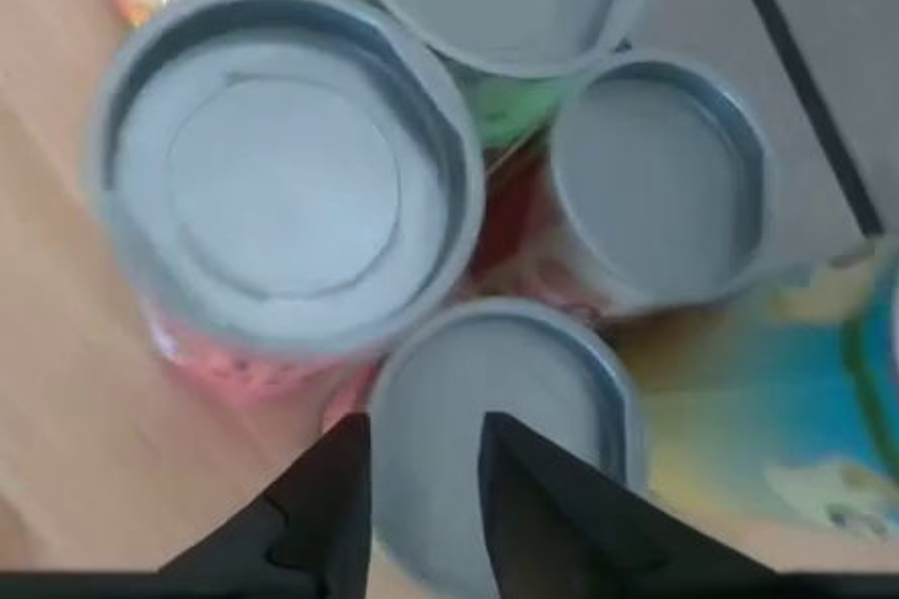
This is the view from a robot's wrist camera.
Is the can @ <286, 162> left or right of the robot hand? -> left
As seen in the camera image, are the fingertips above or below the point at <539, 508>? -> above
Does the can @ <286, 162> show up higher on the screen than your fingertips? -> yes
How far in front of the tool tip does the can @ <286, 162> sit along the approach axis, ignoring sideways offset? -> approximately 2.2 cm
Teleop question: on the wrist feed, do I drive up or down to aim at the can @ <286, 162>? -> up
